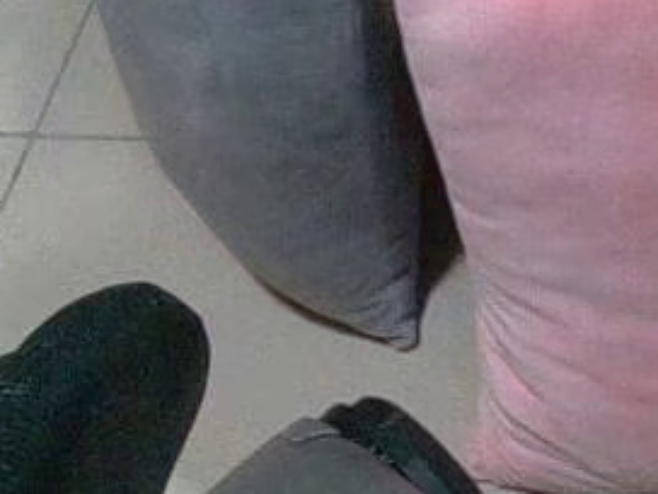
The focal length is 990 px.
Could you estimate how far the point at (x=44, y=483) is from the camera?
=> about 6.9 cm
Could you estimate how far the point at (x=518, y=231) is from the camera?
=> about 46.3 cm
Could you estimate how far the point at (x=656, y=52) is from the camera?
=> about 36.9 cm
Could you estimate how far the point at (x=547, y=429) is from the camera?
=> about 55.1 cm
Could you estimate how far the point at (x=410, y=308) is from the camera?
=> about 64.6 cm
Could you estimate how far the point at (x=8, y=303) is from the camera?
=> about 74.0 cm
